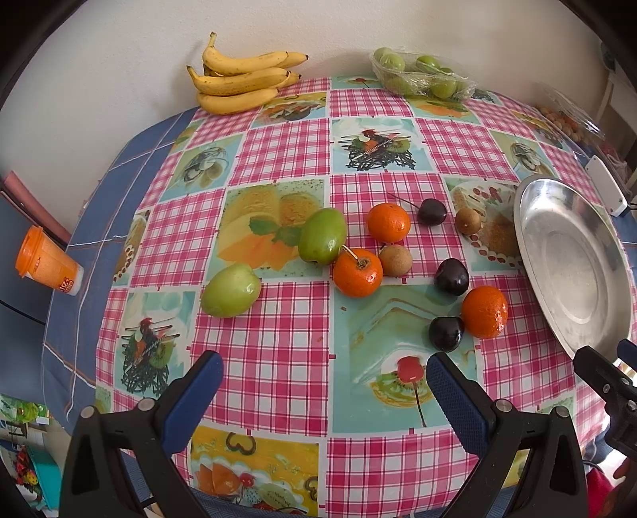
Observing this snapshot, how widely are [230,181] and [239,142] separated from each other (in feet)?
0.287

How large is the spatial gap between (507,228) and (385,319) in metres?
0.169

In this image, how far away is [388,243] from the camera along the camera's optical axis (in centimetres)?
20.9

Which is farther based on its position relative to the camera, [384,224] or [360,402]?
[384,224]

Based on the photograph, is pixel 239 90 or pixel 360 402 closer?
pixel 360 402

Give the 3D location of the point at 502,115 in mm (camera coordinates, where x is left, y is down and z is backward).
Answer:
(-331, -305, -281)

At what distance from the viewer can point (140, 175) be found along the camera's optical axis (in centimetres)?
33.0

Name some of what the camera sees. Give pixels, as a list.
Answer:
- orange cup [47, 259]

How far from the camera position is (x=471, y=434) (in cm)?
6.1

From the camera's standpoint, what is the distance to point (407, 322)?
180 mm

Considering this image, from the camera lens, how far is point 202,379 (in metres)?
0.084

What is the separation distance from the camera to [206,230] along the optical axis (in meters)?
0.244

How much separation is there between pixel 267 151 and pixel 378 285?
232mm

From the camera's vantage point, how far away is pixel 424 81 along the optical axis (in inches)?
10.70

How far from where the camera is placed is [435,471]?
0.415 feet

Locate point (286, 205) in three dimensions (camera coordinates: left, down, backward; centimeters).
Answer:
(3.7, -7.6, -23.9)

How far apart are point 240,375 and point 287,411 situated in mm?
48

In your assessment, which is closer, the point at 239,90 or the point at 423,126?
the point at 423,126
